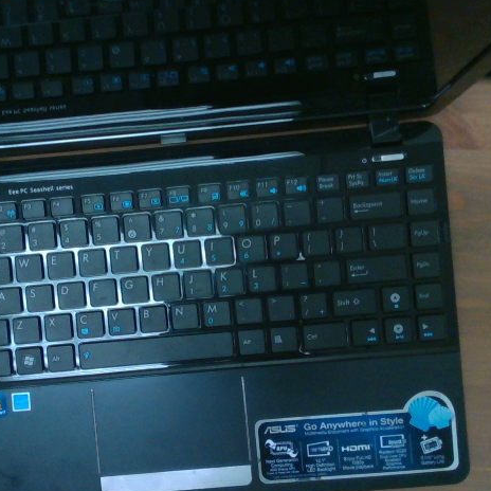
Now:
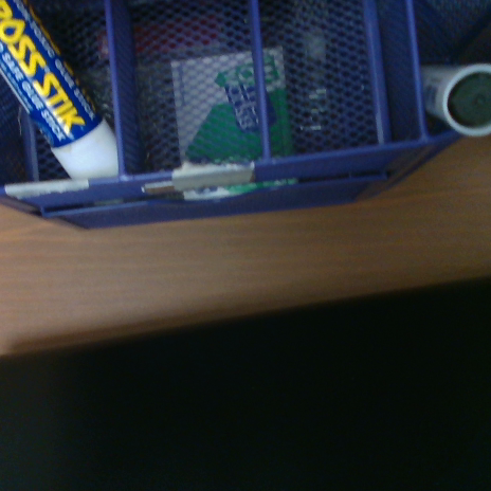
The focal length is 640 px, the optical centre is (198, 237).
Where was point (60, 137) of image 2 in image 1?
out of view
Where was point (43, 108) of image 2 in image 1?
out of view
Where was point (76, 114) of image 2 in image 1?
out of view
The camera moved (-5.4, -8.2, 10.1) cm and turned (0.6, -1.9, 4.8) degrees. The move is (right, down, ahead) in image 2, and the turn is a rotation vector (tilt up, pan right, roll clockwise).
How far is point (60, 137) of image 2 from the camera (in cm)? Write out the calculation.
In image 1: out of view, so can't triangulate
Depth by eye ≈ 20.7 cm
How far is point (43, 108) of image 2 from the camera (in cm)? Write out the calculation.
In image 1: out of view, so can't triangulate
Depth by eye ≈ 20.1 cm
